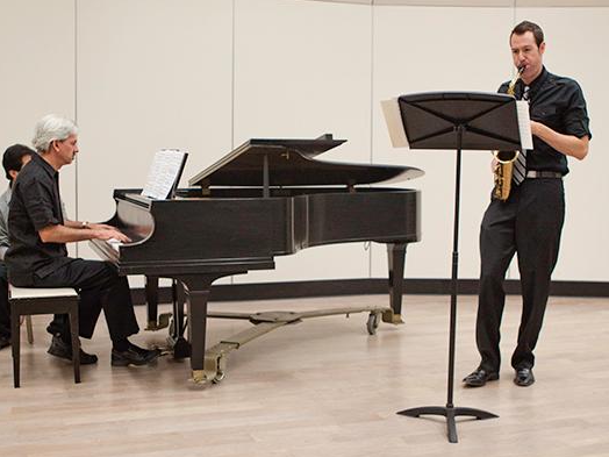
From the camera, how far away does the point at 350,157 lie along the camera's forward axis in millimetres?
7062

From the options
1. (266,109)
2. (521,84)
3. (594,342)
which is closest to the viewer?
(521,84)

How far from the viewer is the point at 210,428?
365cm

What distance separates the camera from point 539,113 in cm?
409

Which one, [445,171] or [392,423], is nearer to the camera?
[392,423]

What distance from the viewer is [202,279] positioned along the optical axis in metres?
4.15

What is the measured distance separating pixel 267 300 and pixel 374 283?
0.93 meters

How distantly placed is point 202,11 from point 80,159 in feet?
4.65

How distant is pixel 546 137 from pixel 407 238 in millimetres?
1664

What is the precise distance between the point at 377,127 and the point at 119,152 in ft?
6.76

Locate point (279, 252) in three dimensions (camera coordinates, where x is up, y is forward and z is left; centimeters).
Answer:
(-12, 427, 12)

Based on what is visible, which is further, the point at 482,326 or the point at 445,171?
the point at 445,171

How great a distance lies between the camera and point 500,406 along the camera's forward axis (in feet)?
13.1

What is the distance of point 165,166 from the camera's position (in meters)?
4.41

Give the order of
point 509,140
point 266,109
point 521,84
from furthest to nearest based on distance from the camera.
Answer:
point 266,109 → point 521,84 → point 509,140

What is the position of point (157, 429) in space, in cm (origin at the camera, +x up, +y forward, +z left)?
(-82, 363, 60)

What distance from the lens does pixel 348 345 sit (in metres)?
5.24

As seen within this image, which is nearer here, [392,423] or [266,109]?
[392,423]

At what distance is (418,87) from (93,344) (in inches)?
133

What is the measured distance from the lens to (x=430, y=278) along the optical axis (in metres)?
7.22

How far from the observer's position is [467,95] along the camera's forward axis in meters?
3.34

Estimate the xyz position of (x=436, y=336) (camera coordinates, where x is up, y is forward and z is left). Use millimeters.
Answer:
(-674, 5518, -822)

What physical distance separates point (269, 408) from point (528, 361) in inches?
53.5
